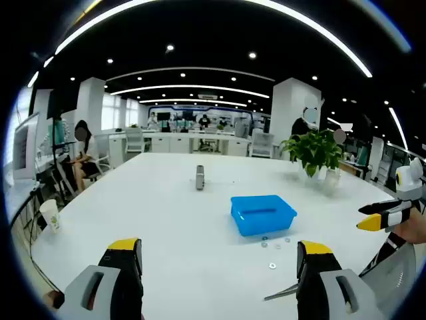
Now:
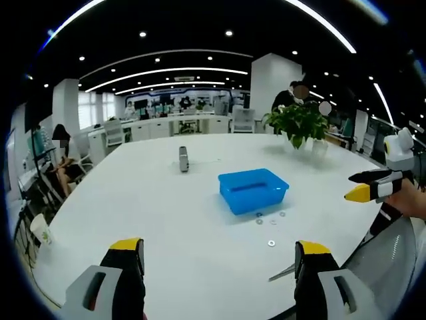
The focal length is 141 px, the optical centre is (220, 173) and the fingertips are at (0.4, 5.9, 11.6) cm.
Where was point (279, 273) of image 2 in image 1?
[276, 294]
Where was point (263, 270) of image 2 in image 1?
[262, 290]
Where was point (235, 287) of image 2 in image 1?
[233, 304]
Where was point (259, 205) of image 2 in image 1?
[266, 229]
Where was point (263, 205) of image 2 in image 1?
[270, 230]
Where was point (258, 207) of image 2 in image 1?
[266, 230]
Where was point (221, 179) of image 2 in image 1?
[234, 201]
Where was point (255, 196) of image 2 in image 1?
[264, 220]
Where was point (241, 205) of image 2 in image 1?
[249, 227]
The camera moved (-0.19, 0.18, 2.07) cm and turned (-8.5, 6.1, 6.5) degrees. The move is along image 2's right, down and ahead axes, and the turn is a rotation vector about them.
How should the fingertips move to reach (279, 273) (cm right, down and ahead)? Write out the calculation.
Same point in image 1: (276, 294)
Lens distortion: too large to triangulate
Depth ≈ 18.5 cm
Right of the camera ≈ 10.3 cm
Down from the camera ≈ 17.5 cm
From the fingertips = (right, down, depth) − fingertips = (10.3, 17.5, 18.5) − (0.4, 5.9, 11.6) = (9.9, 11.6, 6.9) cm
Is that point where the fingertips would close? no
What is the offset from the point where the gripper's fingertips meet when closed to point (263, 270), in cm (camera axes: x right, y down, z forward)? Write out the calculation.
Same point in image 1: (262, 290)
Lens distortion: too large to triangulate
Depth ≈ 19.5 cm
Right of the camera ≈ 7.5 cm
Down from the camera ≈ 16.8 cm
From the fingertips = (right, down, depth) − fingertips = (7.5, 16.8, 19.5) − (0.4, 5.9, 11.6) = (7.1, 10.9, 7.9) cm
Is that point where the fingertips would close? no
